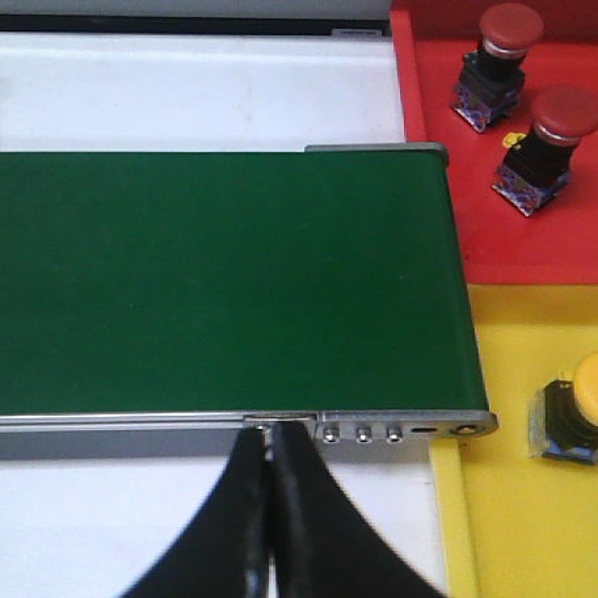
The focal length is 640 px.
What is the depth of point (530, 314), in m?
0.38
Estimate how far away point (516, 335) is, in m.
0.38
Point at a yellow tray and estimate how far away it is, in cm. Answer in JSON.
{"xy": [577, 544], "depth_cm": 32.3}
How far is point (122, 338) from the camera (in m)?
0.30
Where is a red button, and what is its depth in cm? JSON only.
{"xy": [510, 25], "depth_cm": 39.0}
